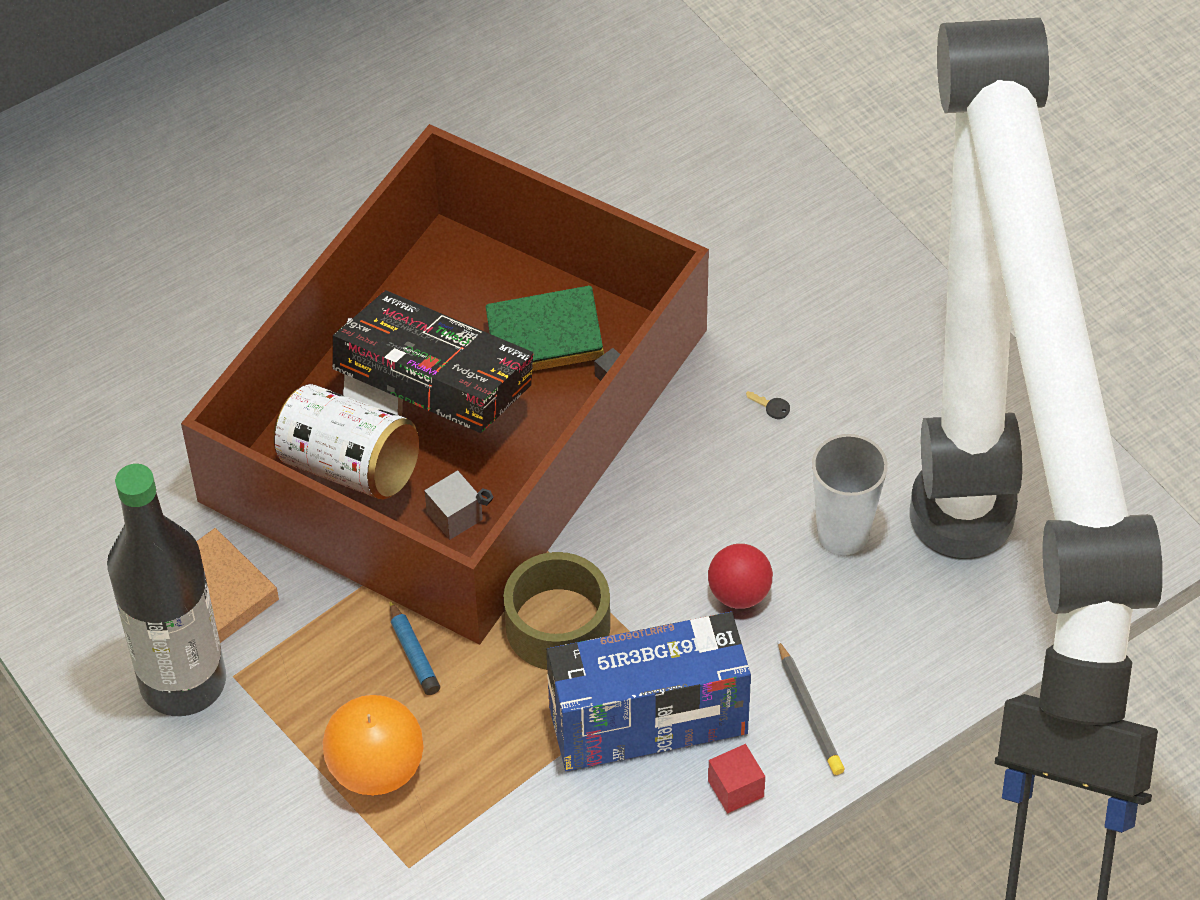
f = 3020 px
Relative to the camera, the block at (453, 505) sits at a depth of 2.66 meters.
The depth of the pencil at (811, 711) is 2.57 meters.
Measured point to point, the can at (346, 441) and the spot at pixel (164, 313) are 0.33 meters apart.
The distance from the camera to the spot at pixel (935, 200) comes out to 3.88 meters.
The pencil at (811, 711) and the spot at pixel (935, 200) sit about 1.44 meters from each other.
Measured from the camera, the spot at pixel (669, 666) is 2.49 meters away.
